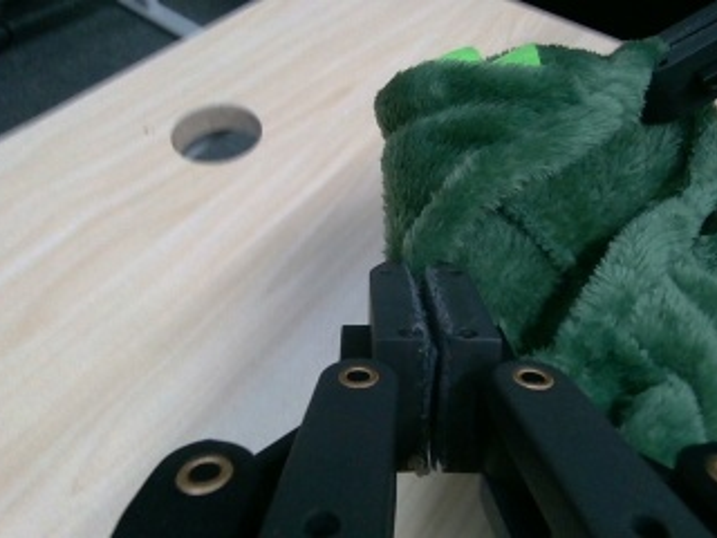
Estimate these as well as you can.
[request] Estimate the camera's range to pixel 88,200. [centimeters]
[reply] Approx. 24.6 cm
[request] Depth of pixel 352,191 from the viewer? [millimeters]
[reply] Approx. 255 mm
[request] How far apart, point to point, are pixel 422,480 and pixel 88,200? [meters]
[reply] Approx. 0.205 m
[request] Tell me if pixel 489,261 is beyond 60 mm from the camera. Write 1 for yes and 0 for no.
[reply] 1
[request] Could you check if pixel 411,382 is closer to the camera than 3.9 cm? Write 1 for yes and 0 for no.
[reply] 0
